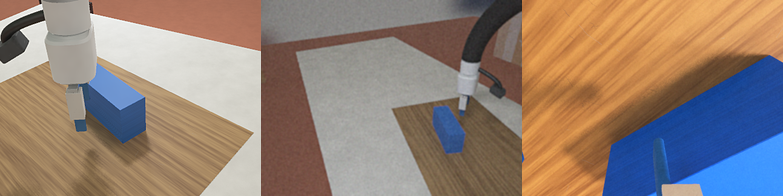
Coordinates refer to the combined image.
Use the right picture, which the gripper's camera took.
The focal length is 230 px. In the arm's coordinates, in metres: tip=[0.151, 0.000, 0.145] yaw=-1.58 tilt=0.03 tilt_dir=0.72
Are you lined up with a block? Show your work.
Block: pixel (729, 139)
Going straight down, the gripper lands at: (606, 90)
Gap right in the picture ≈ 0.085 m
Gap up in the picture ≈ -0.001 m
Picture right, in the arm's axes = (cos(yaw), sin(yaw)) = (cos(-1.58), sin(-1.58)) = (-0.009, -1.000)
Picture up, in the arm's axes = (-sin(yaw), cos(yaw)) = (1.000, -0.009)
Move = gap right · picture right + gap up · picture up = 0.085 · (-0.009, -1.000) + (-0.001) · (1.000, -0.009) = (-0.002, -0.085) m
New position = tip + move = (0.151, 0.000) + (-0.002, -0.085) = (0.149, -0.085) m
Length of the move = √((-0.002)² + (-0.085)²) = 0.085 m
Lined up (within 0.02 m)? 0.085 ≥ 0.02, so no
